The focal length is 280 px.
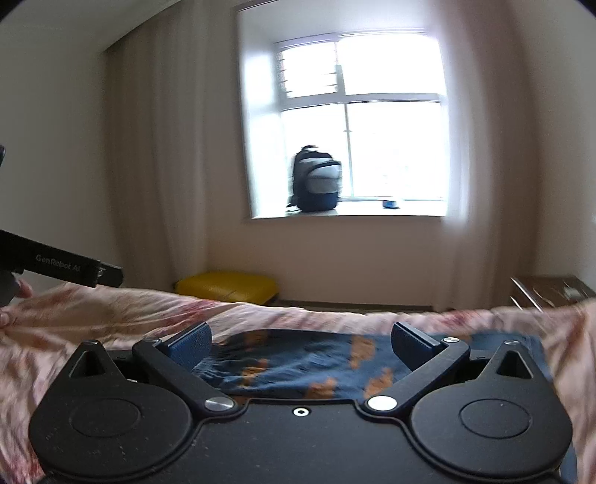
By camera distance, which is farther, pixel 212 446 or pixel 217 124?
pixel 217 124

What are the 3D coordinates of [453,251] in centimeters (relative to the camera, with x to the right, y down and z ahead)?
(89.1, -4.5, 148.3)

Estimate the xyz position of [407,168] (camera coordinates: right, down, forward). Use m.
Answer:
(0.843, -0.737, 2.060)

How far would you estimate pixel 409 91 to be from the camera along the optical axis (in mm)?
1885

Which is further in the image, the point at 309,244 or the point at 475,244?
the point at 309,244

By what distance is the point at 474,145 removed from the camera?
120.3 centimetres

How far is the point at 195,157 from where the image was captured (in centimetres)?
167.4

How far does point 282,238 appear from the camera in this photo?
1.839m

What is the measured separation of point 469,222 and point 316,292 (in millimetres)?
1099

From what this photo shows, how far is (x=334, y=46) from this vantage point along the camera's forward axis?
193.2cm

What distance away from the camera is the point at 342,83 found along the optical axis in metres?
2.028

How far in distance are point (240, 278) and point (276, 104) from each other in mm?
1521

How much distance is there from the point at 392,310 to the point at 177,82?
7.286 feet

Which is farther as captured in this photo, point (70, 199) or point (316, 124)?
point (316, 124)

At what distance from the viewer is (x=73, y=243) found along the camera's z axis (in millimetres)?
1624

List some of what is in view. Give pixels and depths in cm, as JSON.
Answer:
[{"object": "pants", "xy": [317, 361], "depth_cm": 48.5}]

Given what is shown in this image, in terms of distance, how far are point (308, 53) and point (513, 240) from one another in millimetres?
2248

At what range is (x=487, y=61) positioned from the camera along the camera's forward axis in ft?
3.249
